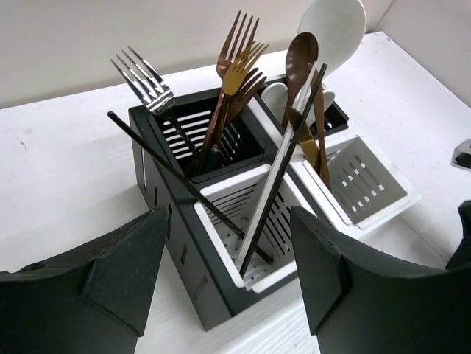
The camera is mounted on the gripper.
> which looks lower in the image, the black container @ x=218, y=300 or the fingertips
The black container @ x=218, y=300.
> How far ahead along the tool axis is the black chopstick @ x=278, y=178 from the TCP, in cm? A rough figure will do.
7
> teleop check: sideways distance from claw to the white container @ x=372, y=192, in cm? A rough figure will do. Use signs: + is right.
15
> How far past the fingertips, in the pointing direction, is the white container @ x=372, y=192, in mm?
104
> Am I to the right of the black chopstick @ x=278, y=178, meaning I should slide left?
No.
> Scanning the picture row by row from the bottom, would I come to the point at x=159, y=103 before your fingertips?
No.
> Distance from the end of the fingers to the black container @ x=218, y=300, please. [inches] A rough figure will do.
3
